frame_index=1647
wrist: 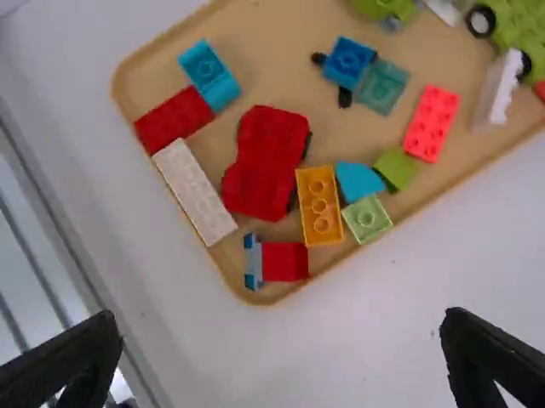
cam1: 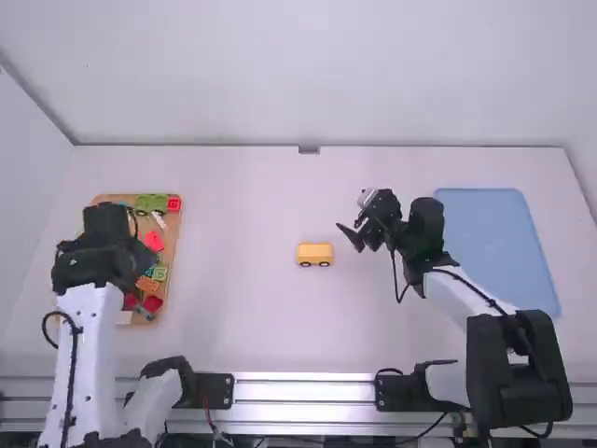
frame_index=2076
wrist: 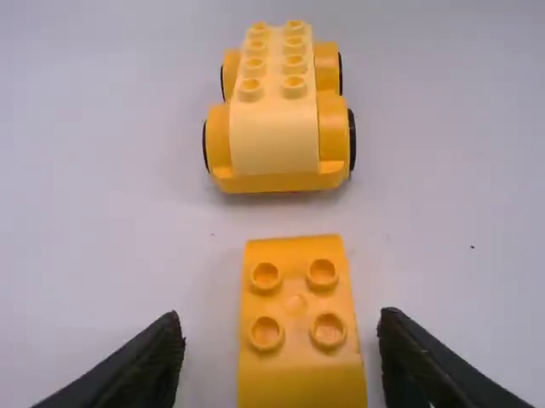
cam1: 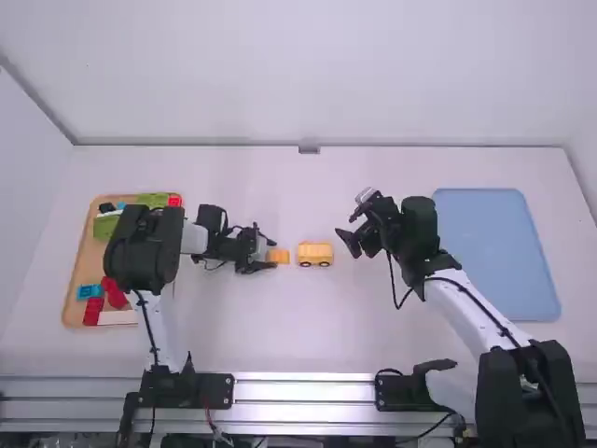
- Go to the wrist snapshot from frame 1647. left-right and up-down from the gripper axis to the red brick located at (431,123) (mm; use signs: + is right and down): [132, -11]
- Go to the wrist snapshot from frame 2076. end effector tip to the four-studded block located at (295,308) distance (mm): 10
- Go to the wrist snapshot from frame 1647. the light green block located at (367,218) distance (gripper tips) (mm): 195
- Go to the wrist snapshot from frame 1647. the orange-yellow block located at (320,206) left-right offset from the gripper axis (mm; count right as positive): 34
